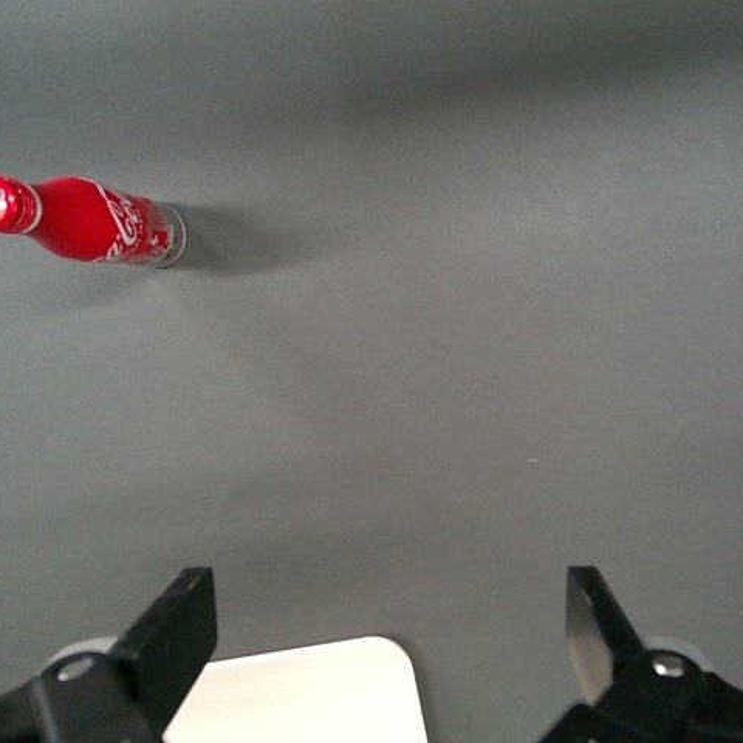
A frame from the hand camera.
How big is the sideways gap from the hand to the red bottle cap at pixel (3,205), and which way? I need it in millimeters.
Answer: Left by 205 mm
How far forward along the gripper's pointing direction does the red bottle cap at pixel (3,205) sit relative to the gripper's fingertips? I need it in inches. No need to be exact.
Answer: 6 in
